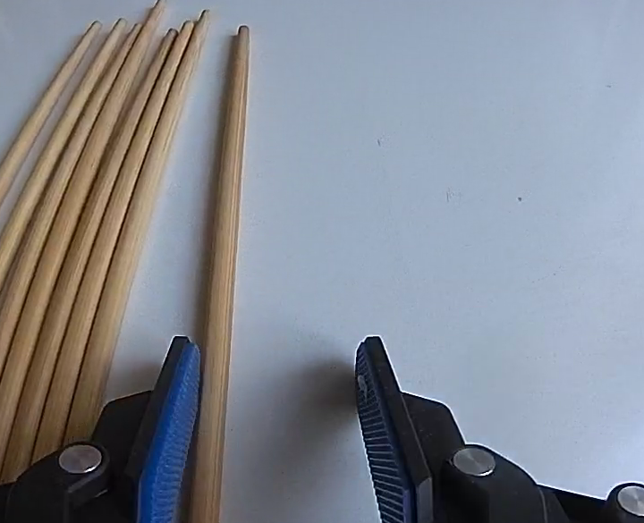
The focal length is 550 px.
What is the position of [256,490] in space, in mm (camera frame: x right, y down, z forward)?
(-14, 52, 116)

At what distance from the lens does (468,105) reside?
0.596 feet

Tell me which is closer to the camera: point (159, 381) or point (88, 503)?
point (88, 503)

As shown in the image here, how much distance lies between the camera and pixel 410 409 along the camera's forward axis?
0.316 feet

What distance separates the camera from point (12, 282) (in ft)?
0.451

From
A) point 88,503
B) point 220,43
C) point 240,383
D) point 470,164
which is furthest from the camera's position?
point 220,43

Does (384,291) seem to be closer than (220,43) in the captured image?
Yes

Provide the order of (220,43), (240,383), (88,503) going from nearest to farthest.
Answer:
(88,503) → (240,383) → (220,43)

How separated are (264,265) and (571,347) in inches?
3.36

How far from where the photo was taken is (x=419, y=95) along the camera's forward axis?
7.23 inches

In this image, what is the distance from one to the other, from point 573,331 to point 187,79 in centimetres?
15.0

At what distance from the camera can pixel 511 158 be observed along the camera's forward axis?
6.64 inches

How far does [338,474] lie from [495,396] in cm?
4.2

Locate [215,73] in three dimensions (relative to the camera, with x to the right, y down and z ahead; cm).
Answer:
(-3.8, -6.9, 19.1)

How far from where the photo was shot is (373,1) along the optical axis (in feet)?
0.710

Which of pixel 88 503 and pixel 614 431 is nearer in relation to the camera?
pixel 88 503

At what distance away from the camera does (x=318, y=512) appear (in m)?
0.114

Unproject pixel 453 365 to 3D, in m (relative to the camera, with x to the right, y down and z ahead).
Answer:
(0.033, 0.026, 0.132)

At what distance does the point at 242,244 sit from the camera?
5.94 inches

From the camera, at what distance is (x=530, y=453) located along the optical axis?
0.393 feet

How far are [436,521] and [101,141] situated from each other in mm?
150

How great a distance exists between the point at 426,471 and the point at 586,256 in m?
0.100
